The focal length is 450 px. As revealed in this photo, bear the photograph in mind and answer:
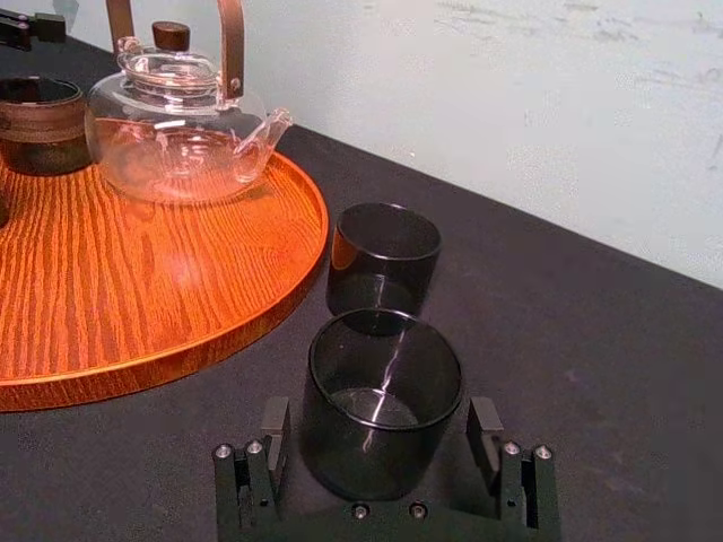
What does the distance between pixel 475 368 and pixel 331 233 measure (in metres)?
0.165

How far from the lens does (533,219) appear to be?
454 mm

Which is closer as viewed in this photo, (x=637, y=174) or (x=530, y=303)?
(x=530, y=303)

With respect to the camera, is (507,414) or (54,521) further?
(507,414)

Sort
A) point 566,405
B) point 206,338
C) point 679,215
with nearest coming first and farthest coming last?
1. point 206,338
2. point 566,405
3. point 679,215

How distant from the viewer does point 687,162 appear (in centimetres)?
38.2

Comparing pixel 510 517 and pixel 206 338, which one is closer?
pixel 510 517

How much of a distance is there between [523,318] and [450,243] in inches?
3.94

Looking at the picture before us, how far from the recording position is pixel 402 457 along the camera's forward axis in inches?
7.16

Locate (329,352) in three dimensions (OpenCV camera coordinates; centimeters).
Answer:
(-1.7, 3.6, 21.6)

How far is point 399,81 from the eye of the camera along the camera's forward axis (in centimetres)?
47.8

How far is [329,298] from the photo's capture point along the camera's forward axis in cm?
30.0

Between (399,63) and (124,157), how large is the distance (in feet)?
0.954

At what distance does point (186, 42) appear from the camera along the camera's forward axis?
337 mm

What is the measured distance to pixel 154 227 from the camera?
1.109ft

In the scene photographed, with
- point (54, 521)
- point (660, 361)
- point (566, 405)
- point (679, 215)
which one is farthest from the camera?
point (679, 215)

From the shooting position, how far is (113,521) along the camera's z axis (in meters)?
0.178

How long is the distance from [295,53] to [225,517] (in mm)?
525

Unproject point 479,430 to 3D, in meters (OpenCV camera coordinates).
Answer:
(0.042, 0.056, 0.161)

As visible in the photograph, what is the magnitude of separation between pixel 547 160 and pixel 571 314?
0.178 metres

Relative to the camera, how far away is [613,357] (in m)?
0.303

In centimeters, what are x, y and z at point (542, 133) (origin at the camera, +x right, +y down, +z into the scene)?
(17.4, -14.0, 42.9)

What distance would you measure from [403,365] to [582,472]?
0.107m
